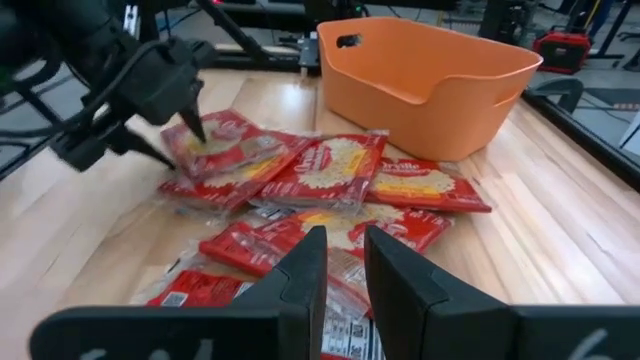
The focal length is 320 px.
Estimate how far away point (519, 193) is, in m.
0.372
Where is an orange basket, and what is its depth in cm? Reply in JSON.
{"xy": [447, 108], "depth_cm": 35.5}
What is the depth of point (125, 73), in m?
0.263
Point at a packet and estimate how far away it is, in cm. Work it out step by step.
Position in the image: (241, 144)
Edge pixels: (174, 157), (261, 129)
Apparent size = √((261 - 174)² + (157 - 129)²) = 91 px
Real size ≈ 11.4 cm
Distance = focal length · real size / apparent size = 320 · 11.4 / 91 = 40.1 cm
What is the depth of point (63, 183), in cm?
34.3
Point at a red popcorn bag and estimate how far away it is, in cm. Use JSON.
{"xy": [216, 195], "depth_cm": 31.3}
